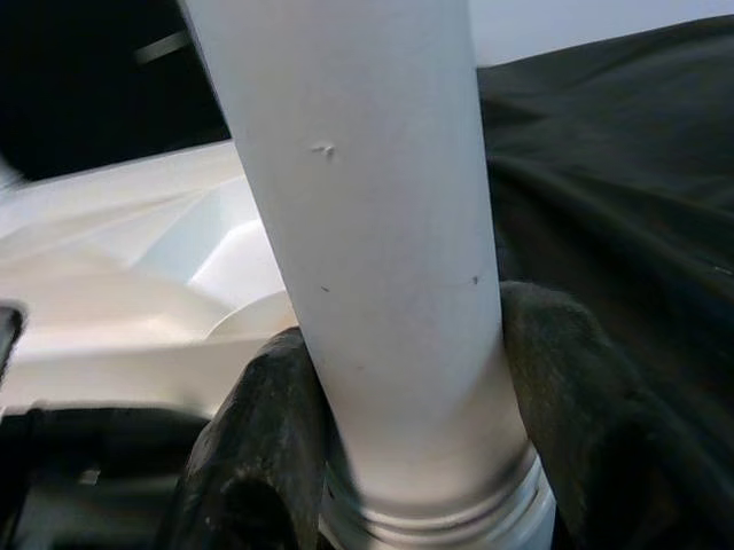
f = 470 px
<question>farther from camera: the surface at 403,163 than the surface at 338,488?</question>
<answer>No</answer>
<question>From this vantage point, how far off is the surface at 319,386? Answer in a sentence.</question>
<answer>The surface at 319,386 lies at roughly 7.7 centimetres from the camera.</answer>
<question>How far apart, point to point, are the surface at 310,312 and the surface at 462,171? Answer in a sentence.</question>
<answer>In the real scene, the surface at 310,312 and the surface at 462,171 are separated by 3.1 centimetres, point to point.</answer>
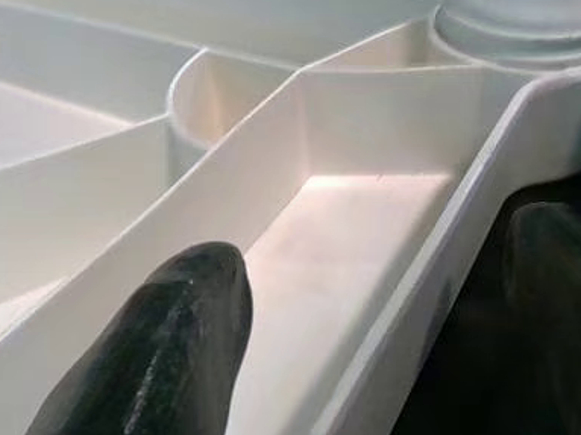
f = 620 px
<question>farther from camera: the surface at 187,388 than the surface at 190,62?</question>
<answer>No</answer>
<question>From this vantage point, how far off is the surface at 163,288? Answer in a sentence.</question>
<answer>The surface at 163,288 lies at roughly 7.8 centimetres from the camera.</answer>
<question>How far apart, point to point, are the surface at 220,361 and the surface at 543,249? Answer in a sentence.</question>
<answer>In the real scene, the surface at 220,361 and the surface at 543,249 are separated by 4.8 centimetres, point to point.</answer>
